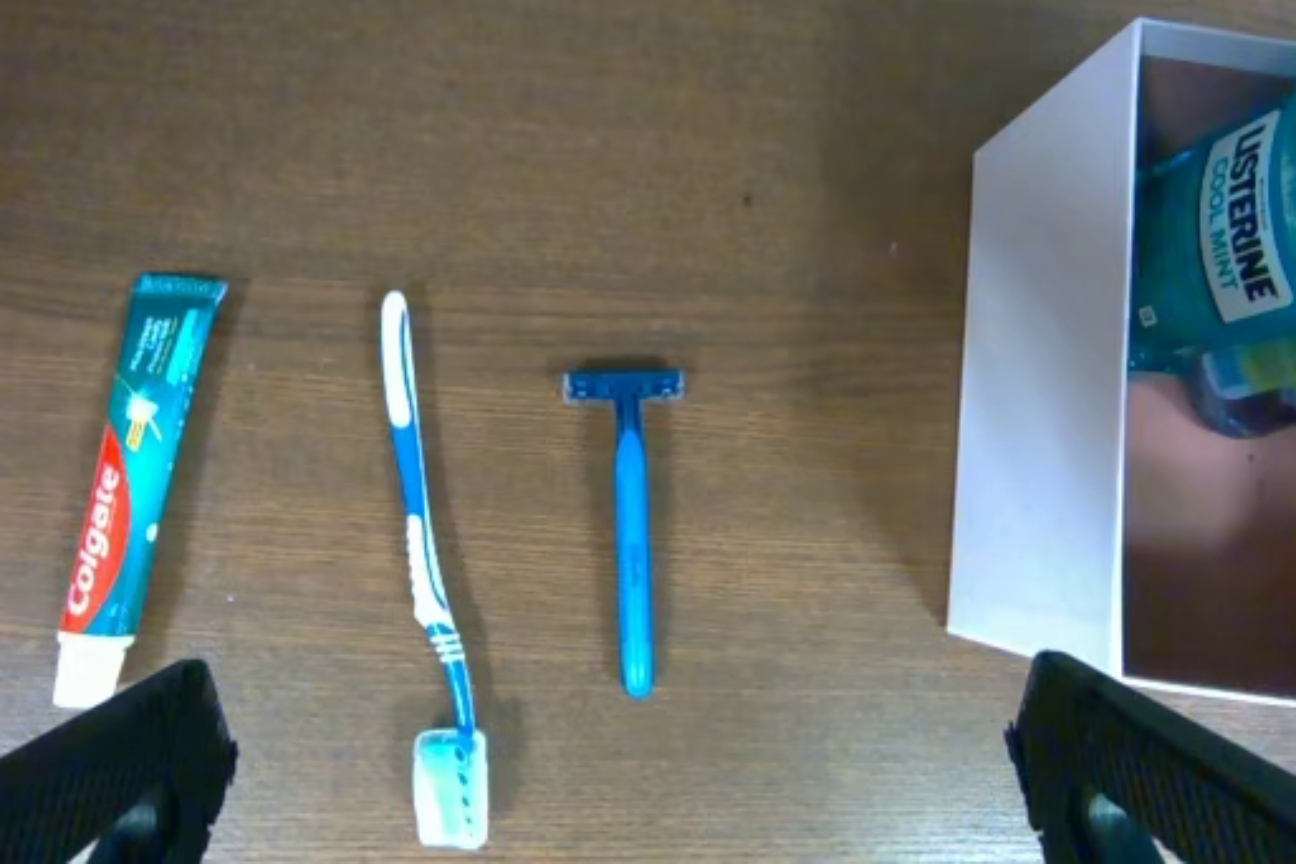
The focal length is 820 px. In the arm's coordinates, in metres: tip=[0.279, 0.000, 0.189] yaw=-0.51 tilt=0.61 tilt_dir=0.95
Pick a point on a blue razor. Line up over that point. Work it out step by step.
Blue razor: pixel (622, 387)
Where the gripper would land: (579, 590)
Offset right in the picture ≈ 0.013 m
Offset up in the picture ≈ 0.071 m
Picture right, in the arm's axes = (cos(yaw), sin(yaw)) = (cos(-0.51), sin(-0.51)) = (0.873, -0.488)
Picture up, in the arm's axes = (-sin(yaw), cos(yaw)) = (0.488, 0.873)
Move = offset right × picture right + offset up × picture up = 0.013 × (0.873, -0.488) + 0.071 × (0.488, 0.873) = (0.046, 0.056) m
New position = tip + move = (0.279, 0.000) + (0.046, 0.056) = (0.325, 0.056) m
Distance to move = √(0.046² + 0.056²) = 0.072 m
Lined up before the move (within 0.02 m)? 0.072 ≥ 0.02, so no
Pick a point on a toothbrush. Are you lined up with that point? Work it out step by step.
Toothbrush: pixel (450, 749)
Where the gripper would land: (579, 590)
Offset right in the picture ≈ -0.042 m
Offset up in the picture ≈ -0.052 m
Picture right, in the arm's axes = (cos(yaw), sin(yaw)) = (cos(-0.51), sin(-0.51)) = (0.873, -0.488)
Picture up, in the arm's axes = (-sin(yaw), cos(yaw)) = (0.488, 0.873)
Move = offset right × picture right + offset up × picture up = -0.042 × (0.873, -0.488) + (-0.052) × (0.488, 0.873) = (-0.062, -0.025) m
New position = tip + move = (0.279, 0.000) + (-0.062, -0.025) = (0.217, -0.025) m
Distance to move = √((-0.062)² + (-0.025)²) = 0.067 m
Lined up (within 0.02 m)? 0.067 ≥ 0.02, so no
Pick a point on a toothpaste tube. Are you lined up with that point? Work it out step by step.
Toothpaste tube: pixel (175, 299)
Where the gripper would land: (579, 590)
Offset right in the picture ≈ -0.143 m
Offset up in the picture ≈ 0.098 m
Picture right, in the arm's axes = (cos(yaw), sin(yaw)) = (cos(-0.51), sin(-0.51)) = (0.873, -0.488)
Picture up, in the arm's axes = (-sin(yaw), cos(yaw)) = (0.488, 0.873)
Move = offset right × picture right + offset up × picture up = -0.143 × (0.873, -0.488) + 0.098 × (0.488, 0.873) = (-0.077, 0.155) m
New position = tip + move = (0.279, 0.000) + (-0.077, 0.155) = (0.202, 0.155) m
Distance to move = √((-0.077)² + 0.155²) = 0.173 m
Lined up (within 0.02 m)? 0.173 ≥ 0.02, so no
